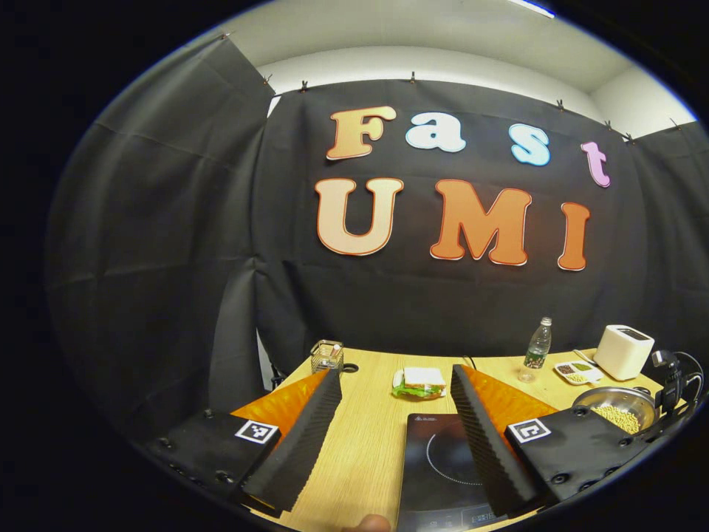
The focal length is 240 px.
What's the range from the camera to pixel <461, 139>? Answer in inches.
about 28 inches
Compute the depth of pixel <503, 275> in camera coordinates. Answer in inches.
about 28 inches
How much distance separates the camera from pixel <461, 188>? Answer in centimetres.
about 71 centimetres
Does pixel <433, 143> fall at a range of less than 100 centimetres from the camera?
yes
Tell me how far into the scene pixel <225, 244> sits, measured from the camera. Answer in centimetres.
about 80 centimetres
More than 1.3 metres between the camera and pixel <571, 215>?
no
